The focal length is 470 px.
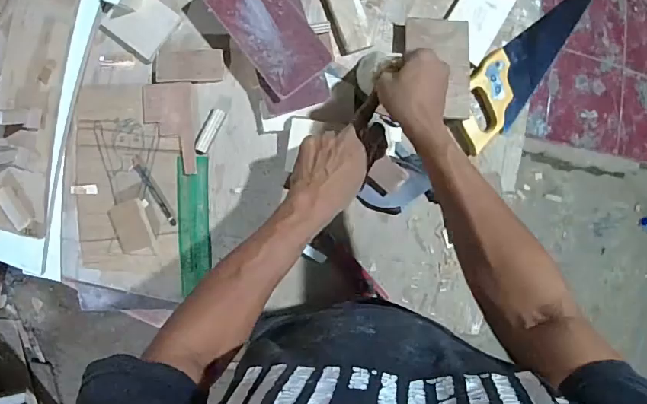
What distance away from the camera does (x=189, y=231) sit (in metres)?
0.67

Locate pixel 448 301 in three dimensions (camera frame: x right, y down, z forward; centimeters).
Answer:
(20.2, 16.4, 73.3)

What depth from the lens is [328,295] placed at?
2.337 feet

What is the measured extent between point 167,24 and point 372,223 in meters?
0.43

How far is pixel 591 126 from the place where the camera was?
4.378ft

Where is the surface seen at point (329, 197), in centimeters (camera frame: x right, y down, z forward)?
(0.6, -0.5, 52.0)

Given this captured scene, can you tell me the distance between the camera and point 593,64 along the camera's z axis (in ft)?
4.28

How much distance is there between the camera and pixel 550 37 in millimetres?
687

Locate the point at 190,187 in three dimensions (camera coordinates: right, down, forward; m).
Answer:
(-0.192, -0.020, 0.662)

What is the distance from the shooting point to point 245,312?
434 millimetres

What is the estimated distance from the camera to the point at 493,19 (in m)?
0.66

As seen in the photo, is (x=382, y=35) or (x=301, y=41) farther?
(x=382, y=35)

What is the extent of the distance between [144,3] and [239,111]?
22.1cm

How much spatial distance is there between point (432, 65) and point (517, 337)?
298 mm

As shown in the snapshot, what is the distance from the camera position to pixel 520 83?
67.9 cm

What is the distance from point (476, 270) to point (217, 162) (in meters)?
0.41

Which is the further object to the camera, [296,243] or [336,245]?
[336,245]

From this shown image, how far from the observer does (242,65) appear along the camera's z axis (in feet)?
2.09

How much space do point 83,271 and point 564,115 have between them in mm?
1356

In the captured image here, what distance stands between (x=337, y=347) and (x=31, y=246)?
52.2cm
